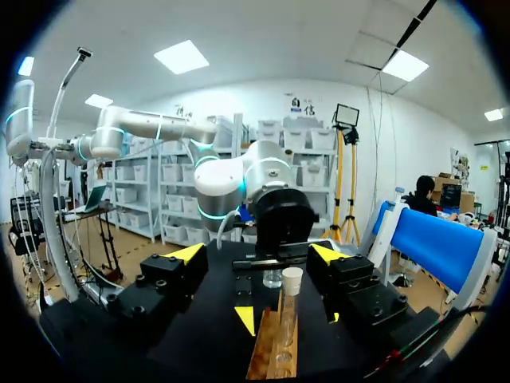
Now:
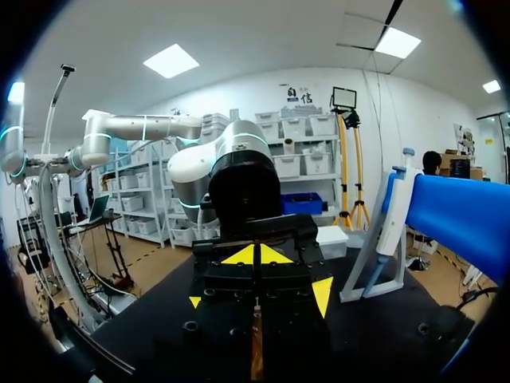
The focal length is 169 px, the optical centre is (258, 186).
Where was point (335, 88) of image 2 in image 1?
[339, 105]
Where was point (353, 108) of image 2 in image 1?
[354, 125]
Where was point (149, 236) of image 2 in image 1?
[140, 230]
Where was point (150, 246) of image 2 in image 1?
[140, 239]
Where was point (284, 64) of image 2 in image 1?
[292, 74]
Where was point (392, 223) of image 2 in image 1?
[380, 242]
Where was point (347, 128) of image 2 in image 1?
[346, 144]
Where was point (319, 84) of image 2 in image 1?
[323, 97]
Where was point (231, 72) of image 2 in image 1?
[239, 76]
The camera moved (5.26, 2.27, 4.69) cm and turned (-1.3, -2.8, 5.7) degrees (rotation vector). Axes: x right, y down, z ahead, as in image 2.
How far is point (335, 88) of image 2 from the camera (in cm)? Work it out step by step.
Same point in image 1: (339, 105)
Lens distortion: too large to triangulate
Depth by eye ≈ 130.1 cm
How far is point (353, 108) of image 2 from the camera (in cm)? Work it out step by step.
Same point in image 1: (354, 125)
Lens distortion: too large to triangulate
Depth by eye ≈ 141.1 cm
